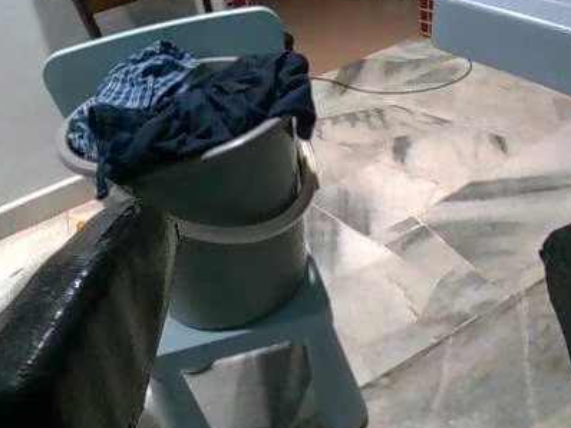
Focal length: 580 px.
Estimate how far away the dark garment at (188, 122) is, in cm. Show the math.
True size ≈ 26.6 cm
Edges: (98, 148), (309, 88)
Size in pixels = √((309 − 98)² + (148 − 88)²) = 219 px
Depth = focal length × true size ÷ size in pixels = 580 × 26.6 ÷ 219 = 70.4 cm
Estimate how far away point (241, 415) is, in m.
1.07
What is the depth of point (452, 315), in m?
1.19
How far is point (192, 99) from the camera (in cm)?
72.5
